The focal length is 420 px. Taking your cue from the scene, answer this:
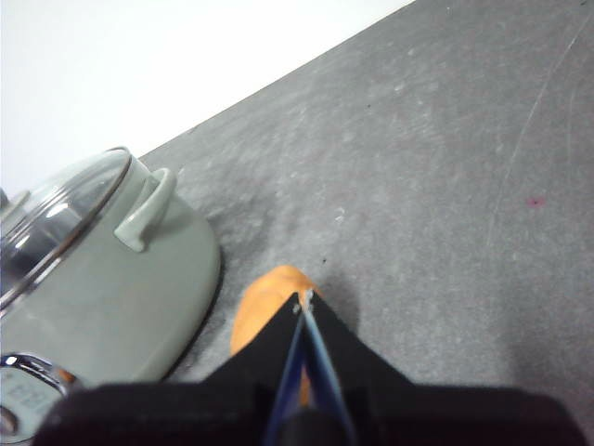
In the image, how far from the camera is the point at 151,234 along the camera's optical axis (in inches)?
12.74

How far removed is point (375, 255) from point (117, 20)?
0.73 m

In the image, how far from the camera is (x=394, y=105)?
46.7cm

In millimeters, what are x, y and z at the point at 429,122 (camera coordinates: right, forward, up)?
(120, 403, 96)

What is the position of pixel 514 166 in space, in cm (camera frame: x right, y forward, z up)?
(15.0, 30.1, 3.9)

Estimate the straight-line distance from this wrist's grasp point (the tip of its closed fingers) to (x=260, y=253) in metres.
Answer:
0.28

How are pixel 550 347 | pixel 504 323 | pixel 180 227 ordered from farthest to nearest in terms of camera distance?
pixel 180 227, pixel 504 323, pixel 550 347

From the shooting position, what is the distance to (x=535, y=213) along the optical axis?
26.5 cm

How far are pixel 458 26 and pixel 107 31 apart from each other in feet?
2.08

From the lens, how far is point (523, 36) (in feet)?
1.37

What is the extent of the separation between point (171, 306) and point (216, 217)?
20.6cm

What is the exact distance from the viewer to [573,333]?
0.20 meters

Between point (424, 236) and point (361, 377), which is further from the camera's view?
point (424, 236)

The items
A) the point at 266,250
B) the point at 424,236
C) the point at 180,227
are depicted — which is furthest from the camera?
the point at 266,250

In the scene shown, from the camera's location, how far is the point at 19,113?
37.29 inches

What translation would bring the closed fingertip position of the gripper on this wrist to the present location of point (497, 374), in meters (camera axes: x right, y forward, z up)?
(0.097, 0.077, -0.051)

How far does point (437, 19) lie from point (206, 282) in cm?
47.0

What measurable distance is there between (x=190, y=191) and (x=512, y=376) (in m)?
0.53

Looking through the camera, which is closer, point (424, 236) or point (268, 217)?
point (424, 236)

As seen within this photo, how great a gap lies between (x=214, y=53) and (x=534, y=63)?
589mm

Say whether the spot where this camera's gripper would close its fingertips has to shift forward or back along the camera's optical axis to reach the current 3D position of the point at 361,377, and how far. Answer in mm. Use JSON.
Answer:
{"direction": "back", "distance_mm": 53}

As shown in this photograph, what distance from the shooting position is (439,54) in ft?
1.61

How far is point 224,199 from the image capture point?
21.66 inches

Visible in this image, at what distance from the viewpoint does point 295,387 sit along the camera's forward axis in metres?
0.11

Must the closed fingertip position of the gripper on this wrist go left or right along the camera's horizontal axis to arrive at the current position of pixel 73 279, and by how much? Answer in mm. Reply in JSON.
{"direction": "left", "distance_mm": 155}

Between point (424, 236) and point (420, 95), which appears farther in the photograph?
point (420, 95)

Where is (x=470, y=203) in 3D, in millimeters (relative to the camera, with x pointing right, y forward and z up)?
(119, 301, 13)
